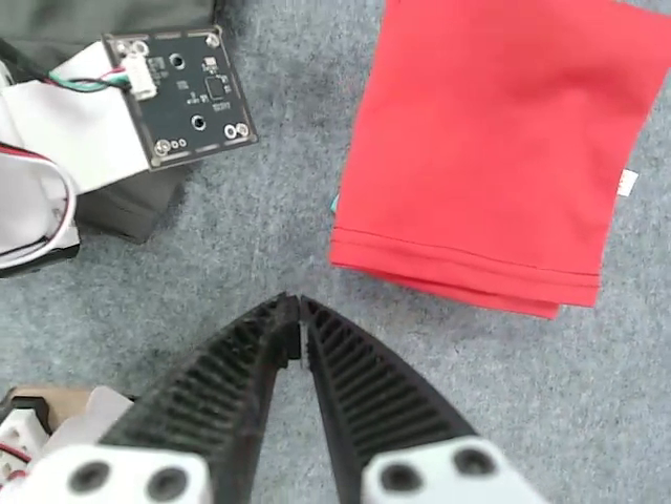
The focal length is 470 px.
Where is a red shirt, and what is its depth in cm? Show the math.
Pixel: (493, 158)
Endpoints: (361, 105), (622, 173)
Apparent span = √((622 − 361)² + (173 − 105)²) = 270 px
True span ≈ 14.4 cm
Distance = focal length × true span / apparent span = 470 × 14.4 / 270 = 25.1 cm
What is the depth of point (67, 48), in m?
0.24
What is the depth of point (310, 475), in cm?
30.3
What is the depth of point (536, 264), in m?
0.26
